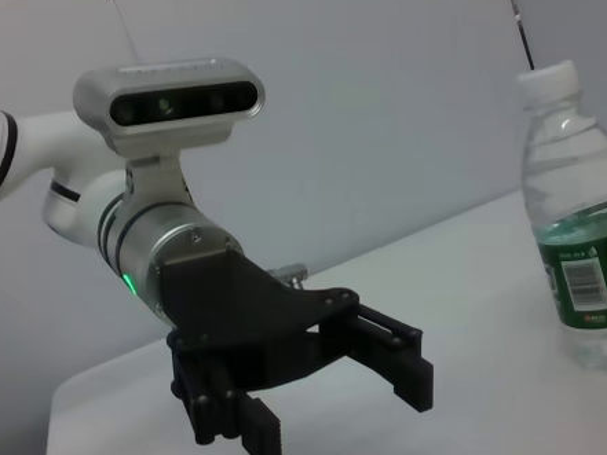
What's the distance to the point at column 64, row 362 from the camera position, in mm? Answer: About 851 millimeters.
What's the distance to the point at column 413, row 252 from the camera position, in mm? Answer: About 857 millimeters.
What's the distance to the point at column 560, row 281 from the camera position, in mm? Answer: About 491 millimeters.
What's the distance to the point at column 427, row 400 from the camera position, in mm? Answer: About 373 millimeters.
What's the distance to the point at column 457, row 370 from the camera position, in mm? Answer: About 565 millimeters.
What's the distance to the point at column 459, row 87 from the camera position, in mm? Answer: About 917 millimeters.
